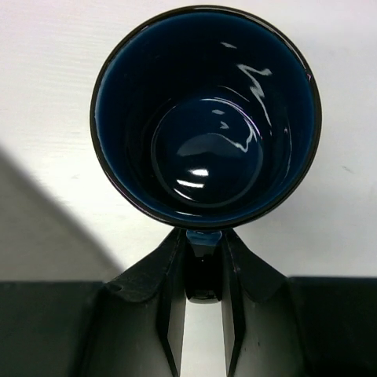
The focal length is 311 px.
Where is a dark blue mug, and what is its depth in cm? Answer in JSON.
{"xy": [206, 118], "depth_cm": 16.9}
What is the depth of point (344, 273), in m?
0.268
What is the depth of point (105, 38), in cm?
26.8
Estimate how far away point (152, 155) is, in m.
0.169
